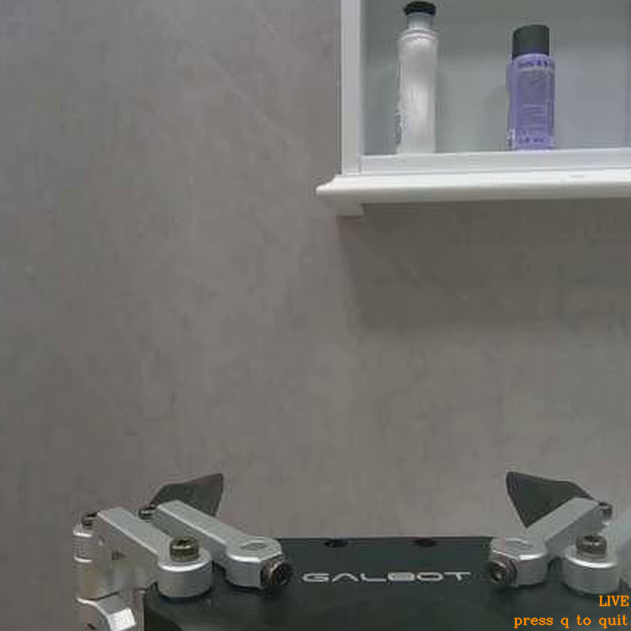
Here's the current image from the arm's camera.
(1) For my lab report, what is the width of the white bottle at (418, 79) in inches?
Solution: about 1.4 in
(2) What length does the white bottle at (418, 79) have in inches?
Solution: about 5.6 in
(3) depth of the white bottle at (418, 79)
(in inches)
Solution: about 22.3 in
